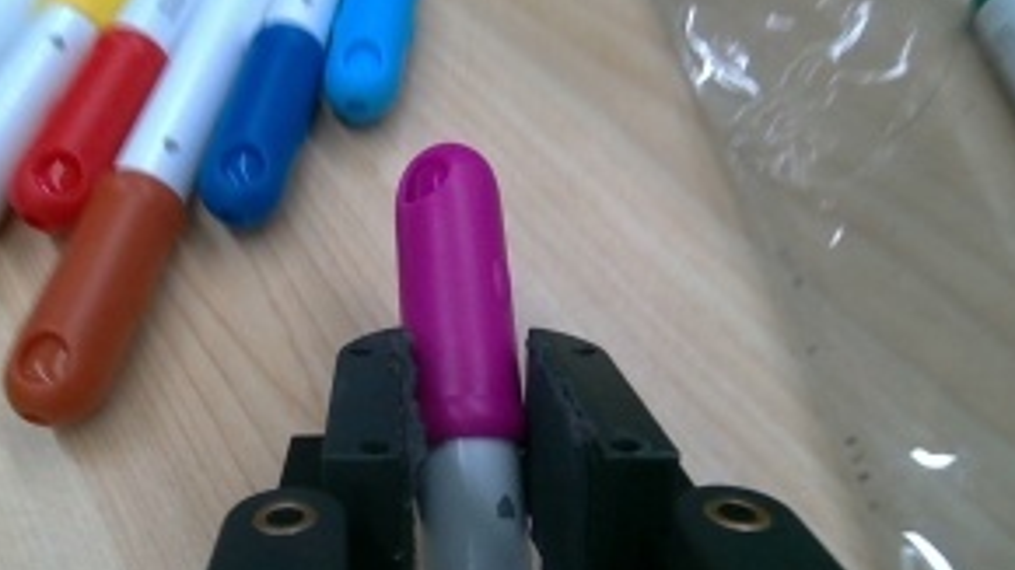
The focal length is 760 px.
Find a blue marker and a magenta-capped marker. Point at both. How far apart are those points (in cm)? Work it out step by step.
Blue marker: pixel (372, 22), depth ≈ 15.9 cm
Magenta-capped marker: pixel (449, 218), depth ≈ 11.1 cm
Difference in the image plane ≈ 5.1 cm
Depth difference = 15.9 - 11.1 = 4.8 cm
Total distance = √(difference in the image plane² + depth difference²) = √(5.1² + 4.8²) = 7.0 cm
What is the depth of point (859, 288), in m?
0.148
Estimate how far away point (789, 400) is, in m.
0.136
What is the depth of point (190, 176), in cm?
14.4
